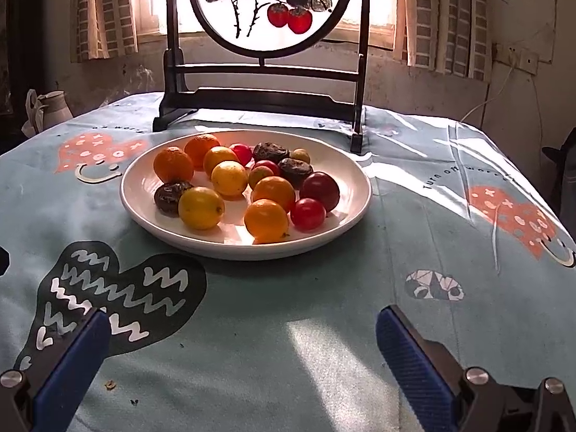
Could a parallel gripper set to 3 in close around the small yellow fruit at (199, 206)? Yes.
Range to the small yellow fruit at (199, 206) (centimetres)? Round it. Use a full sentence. From where the picture was taken, the small yellow fruit at (199, 206) is about 26 cm away.
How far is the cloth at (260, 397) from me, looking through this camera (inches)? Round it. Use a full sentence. Looking through the camera, the cloth at (260, 397) is about 6 in away.
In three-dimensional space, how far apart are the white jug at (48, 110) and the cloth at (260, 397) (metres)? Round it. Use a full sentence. The white jug at (48, 110) and the cloth at (260, 397) sit about 1.16 m from each other.
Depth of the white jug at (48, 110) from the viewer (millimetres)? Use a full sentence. The camera sees the white jug at (48, 110) at a depth of 939 mm.
